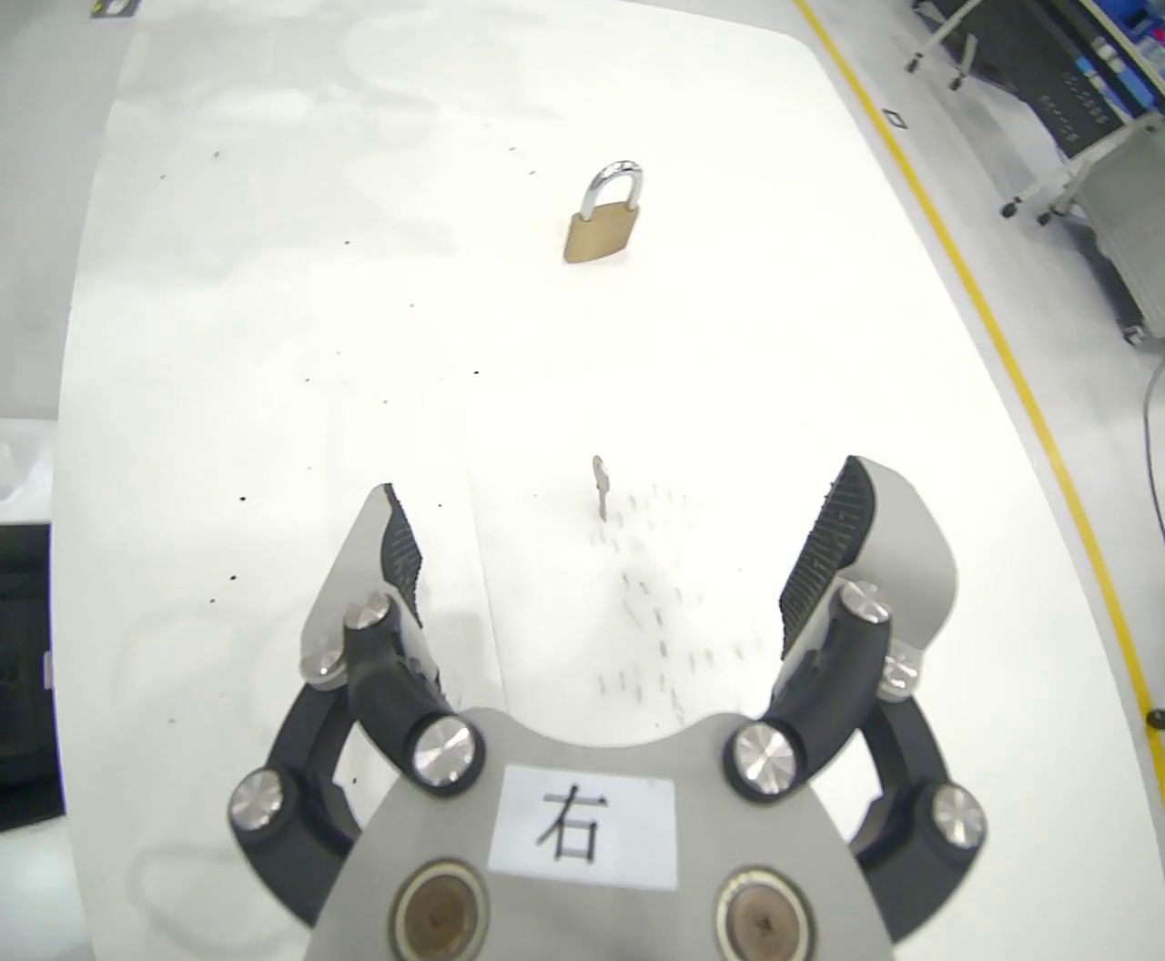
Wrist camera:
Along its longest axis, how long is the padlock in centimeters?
~6.1 cm.

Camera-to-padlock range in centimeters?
~25.3 cm.

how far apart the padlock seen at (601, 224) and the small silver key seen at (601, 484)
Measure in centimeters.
~15.3 cm.

